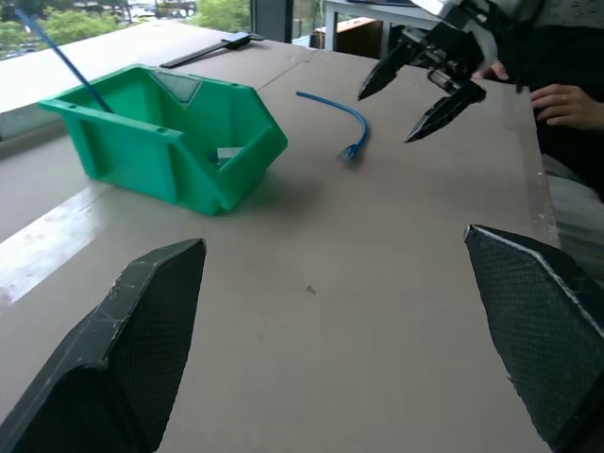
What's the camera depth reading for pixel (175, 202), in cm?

31

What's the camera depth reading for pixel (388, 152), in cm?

41

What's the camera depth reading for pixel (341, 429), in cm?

18

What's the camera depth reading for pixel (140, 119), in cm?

37

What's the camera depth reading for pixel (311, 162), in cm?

39

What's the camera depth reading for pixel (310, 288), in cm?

26

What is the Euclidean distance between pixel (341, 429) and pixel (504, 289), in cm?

14

